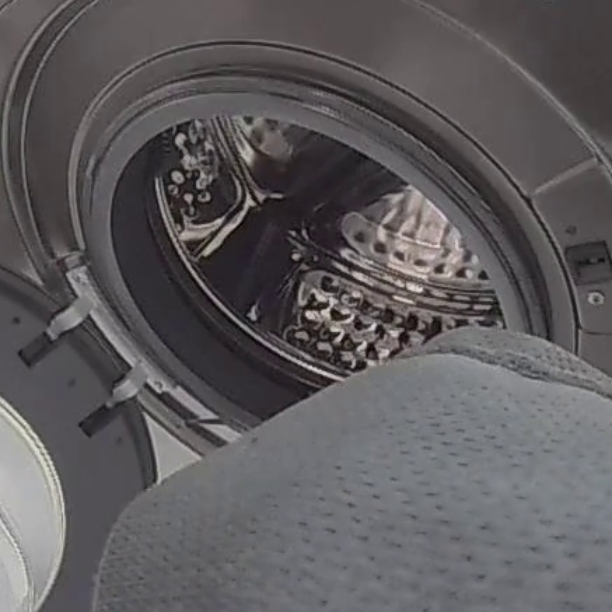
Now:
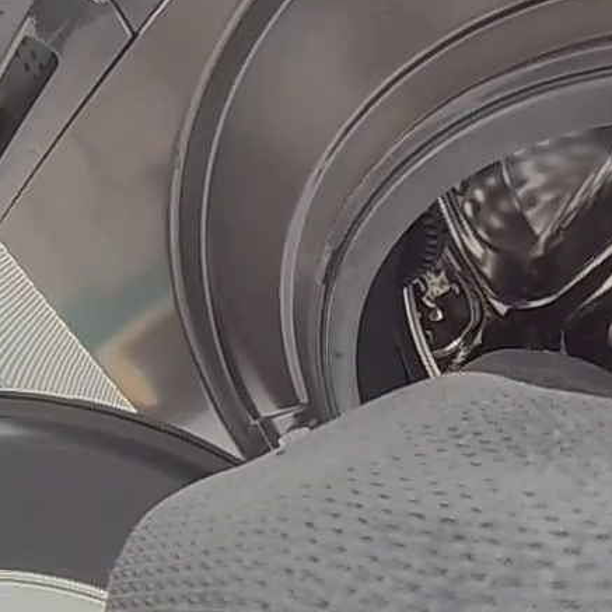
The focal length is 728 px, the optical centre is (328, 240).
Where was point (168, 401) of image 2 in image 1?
out of view
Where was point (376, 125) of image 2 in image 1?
[123, 93]
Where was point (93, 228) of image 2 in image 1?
out of view
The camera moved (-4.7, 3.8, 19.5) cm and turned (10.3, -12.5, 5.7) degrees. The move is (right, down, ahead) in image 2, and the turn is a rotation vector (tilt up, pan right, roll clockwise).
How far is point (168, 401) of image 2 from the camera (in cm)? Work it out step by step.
In image 1: out of view, so can't triangulate
Depth ~ 40.9 cm
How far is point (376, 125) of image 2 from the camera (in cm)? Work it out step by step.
In image 1: (123, 93)
Lens distortion: small
Without the rotation = (123, 93) rotated by (-10.3, 12.5, -5.7) degrees = (283, 241)
Shift in y = 241 - 125 = 116 px
Pixels from centre = 241 - 240 = 1 px
Depth = (focal length * move down - pixels from centre * move ahead) / shift = (728 * 3.8 - 1 * 19.5) / 116 = (2766.4 - 19.5) / 116 = 2746.9 / 116 = 23.7 cm
